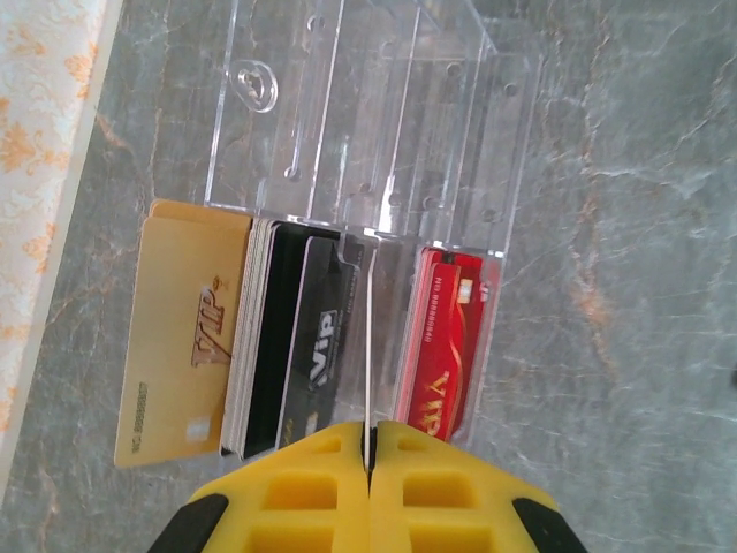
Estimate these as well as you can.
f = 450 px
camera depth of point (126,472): 12.3 inches
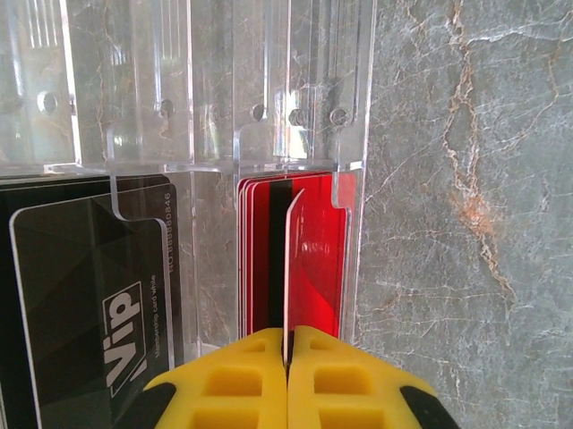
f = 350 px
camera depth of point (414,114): 5.2 inches
